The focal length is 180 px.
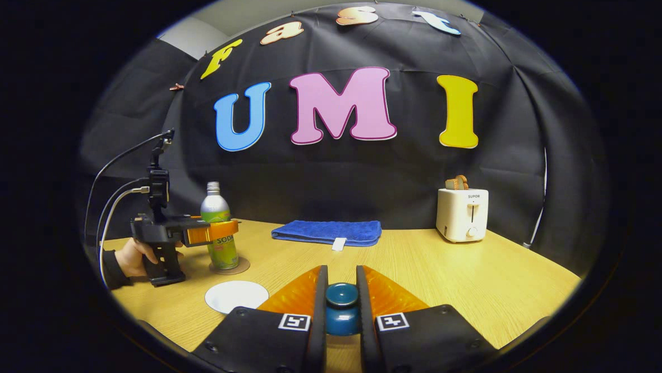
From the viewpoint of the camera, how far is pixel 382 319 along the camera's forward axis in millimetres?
57

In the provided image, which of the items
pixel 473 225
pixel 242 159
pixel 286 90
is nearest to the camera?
pixel 473 225

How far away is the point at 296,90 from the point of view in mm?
641

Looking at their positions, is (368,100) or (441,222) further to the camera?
(368,100)

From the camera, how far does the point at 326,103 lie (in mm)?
614

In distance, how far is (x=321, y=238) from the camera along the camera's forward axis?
1.781 feet

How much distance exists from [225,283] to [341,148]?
584 millimetres

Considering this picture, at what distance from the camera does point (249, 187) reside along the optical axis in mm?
804

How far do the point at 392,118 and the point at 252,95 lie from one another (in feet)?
2.13

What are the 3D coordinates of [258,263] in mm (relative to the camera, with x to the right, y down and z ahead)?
(-175, 207, 370)

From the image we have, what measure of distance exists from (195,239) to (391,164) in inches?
23.93

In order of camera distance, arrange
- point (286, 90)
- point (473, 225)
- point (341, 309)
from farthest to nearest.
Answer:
1. point (286, 90)
2. point (473, 225)
3. point (341, 309)

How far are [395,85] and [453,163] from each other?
1.230 feet

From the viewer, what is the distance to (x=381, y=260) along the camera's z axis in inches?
14.79

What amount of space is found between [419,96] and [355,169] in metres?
0.39

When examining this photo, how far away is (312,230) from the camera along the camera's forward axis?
0.63m

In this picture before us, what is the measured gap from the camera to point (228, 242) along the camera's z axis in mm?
318

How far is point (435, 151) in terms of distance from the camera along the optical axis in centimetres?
53.0

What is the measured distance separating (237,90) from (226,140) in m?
0.31

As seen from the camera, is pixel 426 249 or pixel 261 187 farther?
pixel 261 187

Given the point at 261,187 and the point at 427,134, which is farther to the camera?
the point at 261,187

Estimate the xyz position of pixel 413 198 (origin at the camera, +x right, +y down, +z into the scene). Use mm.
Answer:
(299, 49, 601)

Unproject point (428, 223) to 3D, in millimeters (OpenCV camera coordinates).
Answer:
(369, 158, 600)
